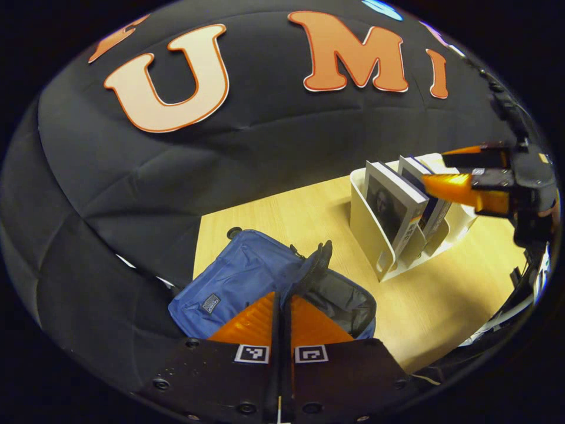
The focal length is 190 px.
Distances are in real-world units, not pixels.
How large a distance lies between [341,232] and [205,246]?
16.98 inches

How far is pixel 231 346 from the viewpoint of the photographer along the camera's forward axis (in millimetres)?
63

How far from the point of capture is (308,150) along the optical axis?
1.754 ft

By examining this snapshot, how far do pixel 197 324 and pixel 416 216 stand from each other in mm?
462

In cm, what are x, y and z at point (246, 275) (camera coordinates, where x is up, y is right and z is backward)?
(-14.8, -7.3, -36.2)

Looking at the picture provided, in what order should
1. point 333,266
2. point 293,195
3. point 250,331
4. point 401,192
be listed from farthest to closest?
point 293,195 > point 333,266 > point 401,192 > point 250,331

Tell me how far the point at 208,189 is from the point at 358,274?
520mm

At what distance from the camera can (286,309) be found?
10.9 centimetres

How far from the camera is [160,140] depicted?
0.38 meters

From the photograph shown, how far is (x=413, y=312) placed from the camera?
11.23 inches

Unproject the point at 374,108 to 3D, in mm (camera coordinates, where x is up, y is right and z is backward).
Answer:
(355, 277, -433)

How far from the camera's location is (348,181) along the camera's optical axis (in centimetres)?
65.5

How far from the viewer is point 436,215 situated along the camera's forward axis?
276 millimetres

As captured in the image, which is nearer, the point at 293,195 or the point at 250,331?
the point at 250,331

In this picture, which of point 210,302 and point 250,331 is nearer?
point 250,331

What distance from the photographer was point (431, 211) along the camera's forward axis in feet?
0.95

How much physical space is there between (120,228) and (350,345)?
2.402 ft

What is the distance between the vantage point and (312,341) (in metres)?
0.07

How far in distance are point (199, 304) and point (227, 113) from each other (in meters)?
0.48

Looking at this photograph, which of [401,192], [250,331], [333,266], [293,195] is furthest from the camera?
[293,195]

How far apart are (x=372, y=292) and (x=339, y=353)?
0.37 m

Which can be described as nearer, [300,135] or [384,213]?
[384,213]

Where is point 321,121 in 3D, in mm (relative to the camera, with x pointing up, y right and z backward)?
(283, 106, -453)
